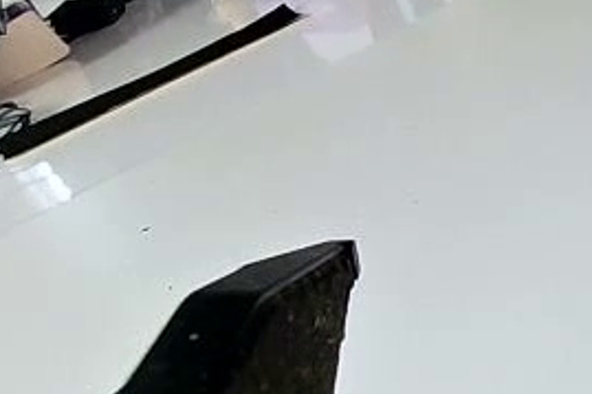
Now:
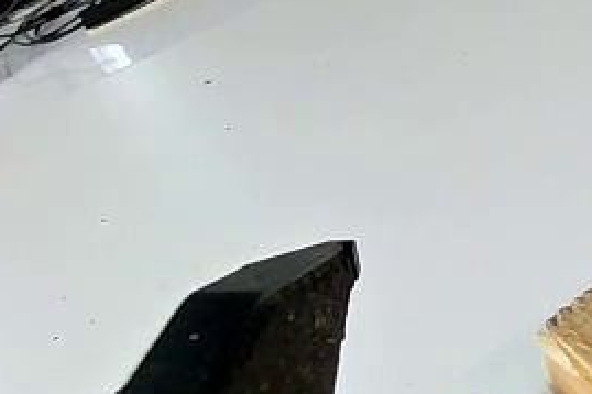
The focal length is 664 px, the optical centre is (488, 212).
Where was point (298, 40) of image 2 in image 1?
[240, 178]
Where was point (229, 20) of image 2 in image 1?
[165, 152]
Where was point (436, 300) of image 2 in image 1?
out of view
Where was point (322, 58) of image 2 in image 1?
[268, 200]
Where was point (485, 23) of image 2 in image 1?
[432, 164]
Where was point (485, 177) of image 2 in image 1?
[449, 346]
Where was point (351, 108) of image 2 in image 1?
hidden
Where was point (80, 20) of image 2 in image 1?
out of view
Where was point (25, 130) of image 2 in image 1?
out of view
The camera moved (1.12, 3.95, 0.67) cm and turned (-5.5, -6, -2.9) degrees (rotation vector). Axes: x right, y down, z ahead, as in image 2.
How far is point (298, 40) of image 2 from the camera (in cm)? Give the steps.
Same point in image 1: (240, 178)
Lens distortion: small
Corrected for the turn = (240, 178) rotated by (5.5, 6, 2.9) degrees = (318, 105)
Disparity in y = 105 - 40 = 65 px
Pixels from centre = 105 - 212 = -107 px
Depth = (focal length · move down - pixels from centre · move ahead) / disparity = (664 · 3.95 - (-107) · 0.67) / 65 = (2622.8 - (-71.69)) / 65 = 2694.49 / 65 = 41.5 cm
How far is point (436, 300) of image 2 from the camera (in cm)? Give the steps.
Same point in image 1: out of view, so can't triangulate
Depth ≈ 20.7 cm
